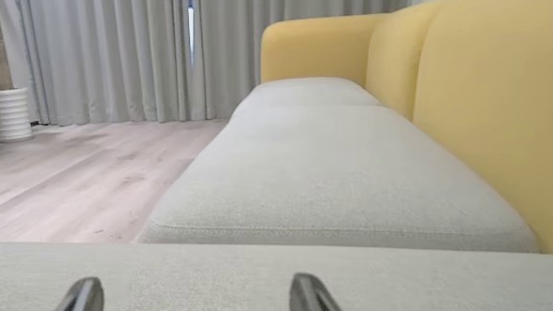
The z-distance from the camera to the point at (55, 77) is 3.88m.
Behind the point at (137, 254), at a greater camera distance, sits the point at (490, 23), by 0.61m.
The point at (3, 132) appears at a camera distance of 3.11m.
The point at (39, 17) appears at a camera distance of 3.80m.
